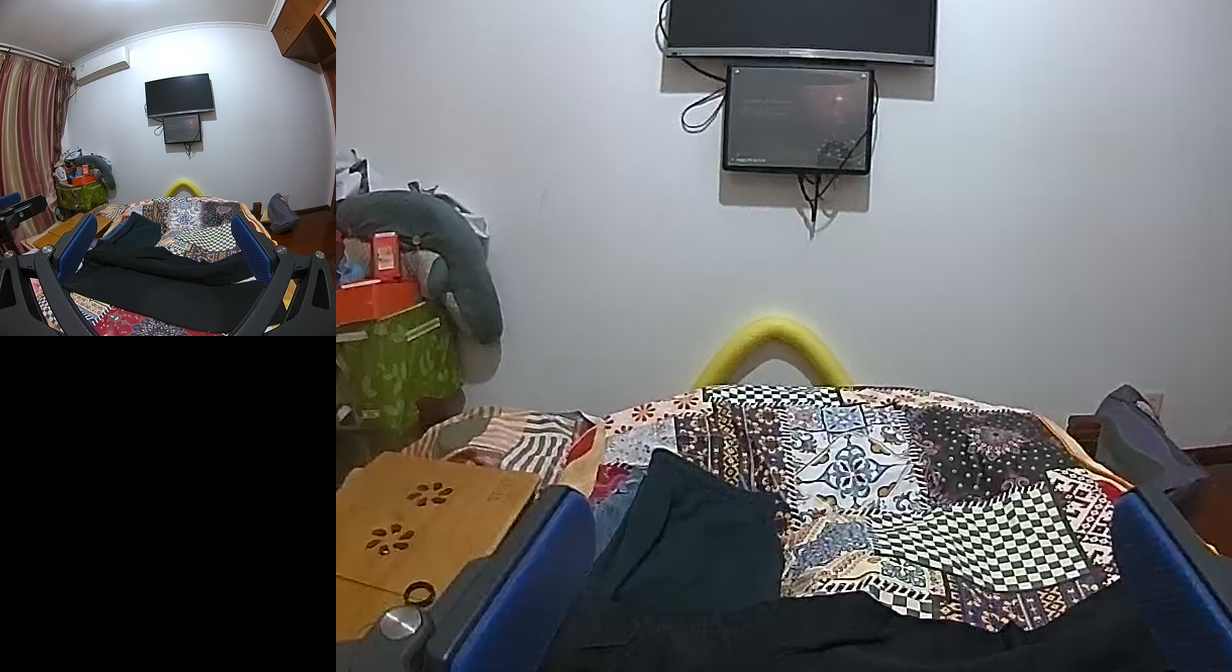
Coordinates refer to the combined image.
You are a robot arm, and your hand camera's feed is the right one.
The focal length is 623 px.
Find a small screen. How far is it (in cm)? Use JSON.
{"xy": [795, 118], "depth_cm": 158.0}
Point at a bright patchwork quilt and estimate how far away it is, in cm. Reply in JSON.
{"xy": [931, 471], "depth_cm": 90.8}
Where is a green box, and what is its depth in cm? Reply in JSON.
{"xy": [358, 372], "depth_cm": 121.5}
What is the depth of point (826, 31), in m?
1.541
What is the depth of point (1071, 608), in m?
0.601
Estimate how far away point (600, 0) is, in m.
1.517
